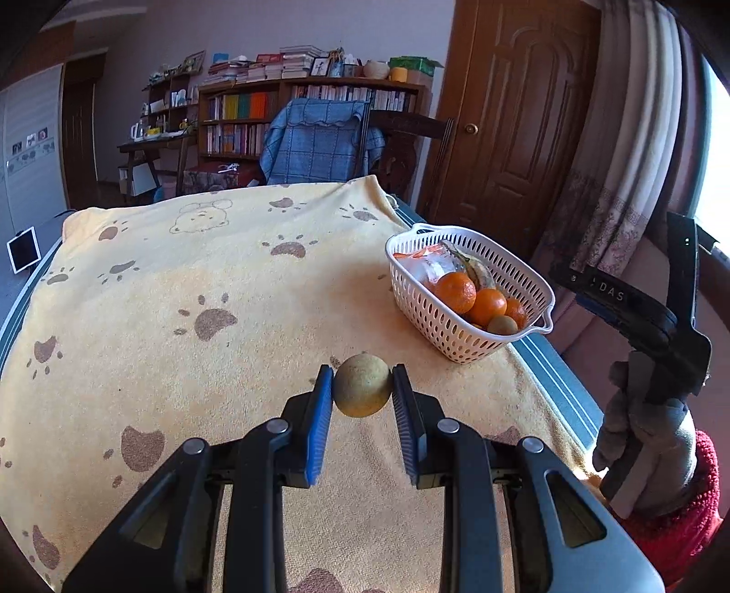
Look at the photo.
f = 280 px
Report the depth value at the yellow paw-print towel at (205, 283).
About 11.1 inches from the camera.
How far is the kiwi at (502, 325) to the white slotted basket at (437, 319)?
Close to 2.6 inches.
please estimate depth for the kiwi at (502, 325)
It's about 9.3 inches away.
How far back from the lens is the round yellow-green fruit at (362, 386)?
Roughly 4.4 inches from the viewpoint.
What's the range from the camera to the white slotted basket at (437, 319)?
Estimated at 9.1 inches.
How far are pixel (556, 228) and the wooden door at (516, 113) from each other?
roughly 25.9 inches
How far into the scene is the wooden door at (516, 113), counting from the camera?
The wooden door at (516, 113) sits about 42.9 inches away.
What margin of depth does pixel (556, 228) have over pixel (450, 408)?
Approximately 35.3 inches.
